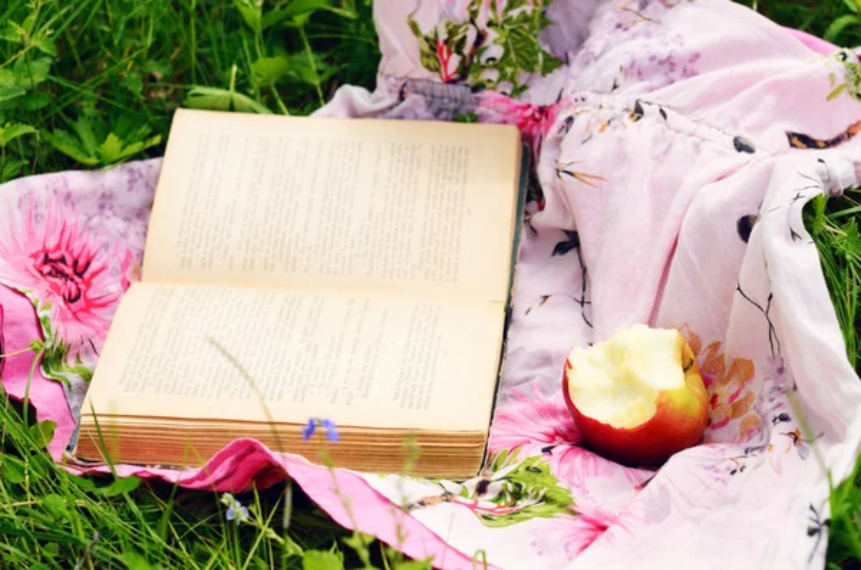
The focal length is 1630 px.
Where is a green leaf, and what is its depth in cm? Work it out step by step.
Position in the image: (223, 101)
Edges: (187, 96), (271, 112)
Apparent size = sqrt((271 - 187)^2 + (112 - 96)^2) = 86 px
True size ≈ 5.0 cm
Depth = focal length * true size / apparent size = 1630 * 5.0 / 86 = 94.8 cm
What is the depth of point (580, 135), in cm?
87.2
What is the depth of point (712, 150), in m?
0.828
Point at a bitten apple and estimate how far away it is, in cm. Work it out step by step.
Position in the image: (637, 395)
Edges: (566, 366), (705, 424)
Apparent size = sqrt((705 - 566)^2 + (424 - 366)^2) = 151 px
True size ≈ 7.0 cm
Depth = focal length * true size / apparent size = 1630 * 7.0 / 151 = 75.6 cm
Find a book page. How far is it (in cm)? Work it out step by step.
Position in the image: (300, 358)
Edges: (102, 355), (498, 361)
Apparent size = sqrt((498 - 102)^2 + (361 - 355)^2) = 396 px
True size ≈ 19.6 cm
Depth = focal length * true size / apparent size = 1630 * 19.6 / 396 = 80.7 cm
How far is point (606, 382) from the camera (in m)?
0.773
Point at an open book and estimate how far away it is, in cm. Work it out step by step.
Position in the image: (316, 295)
Edges: (83, 402), (518, 204)
Apparent size = sqrt((518 - 83)^2 + (402 - 204)^2) = 478 px
True size ≈ 24.7 cm
Depth = focal length * true size / apparent size = 1630 * 24.7 / 478 = 84.2 cm
